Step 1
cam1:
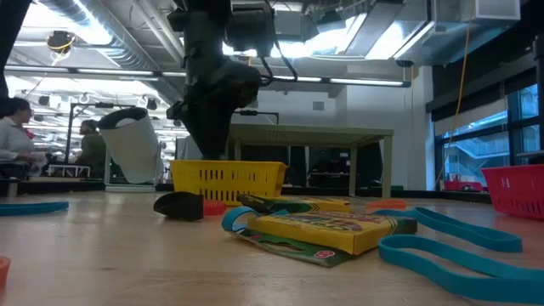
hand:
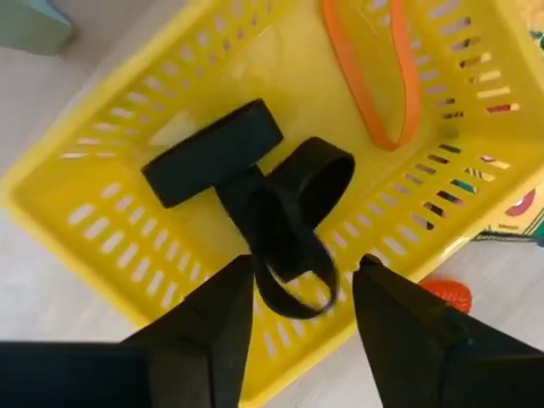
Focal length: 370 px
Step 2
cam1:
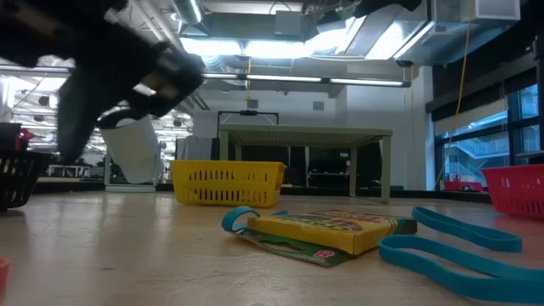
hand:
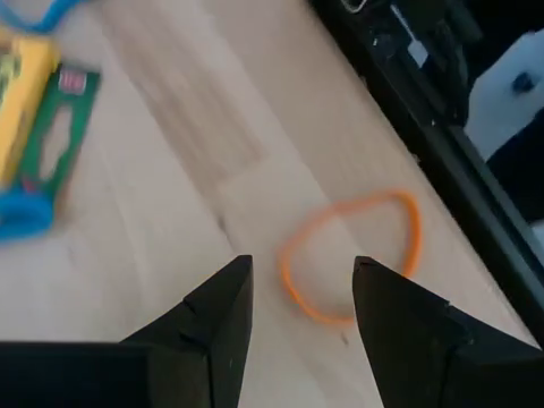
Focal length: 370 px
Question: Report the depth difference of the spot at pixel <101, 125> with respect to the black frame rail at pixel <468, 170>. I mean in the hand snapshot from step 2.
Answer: around -2.4 centimeters

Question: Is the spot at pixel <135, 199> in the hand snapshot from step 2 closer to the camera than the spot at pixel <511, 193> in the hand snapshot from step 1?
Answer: no

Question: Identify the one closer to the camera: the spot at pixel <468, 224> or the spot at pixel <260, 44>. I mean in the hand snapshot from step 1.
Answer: the spot at pixel <468, 224>

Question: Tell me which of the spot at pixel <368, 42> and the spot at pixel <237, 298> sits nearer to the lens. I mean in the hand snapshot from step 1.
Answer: the spot at pixel <237, 298>

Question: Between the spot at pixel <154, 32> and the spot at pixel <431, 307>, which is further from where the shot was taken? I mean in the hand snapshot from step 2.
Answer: the spot at pixel <154, 32>

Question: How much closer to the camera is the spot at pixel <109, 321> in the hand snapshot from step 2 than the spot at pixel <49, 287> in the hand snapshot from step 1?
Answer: 3.1 centimeters

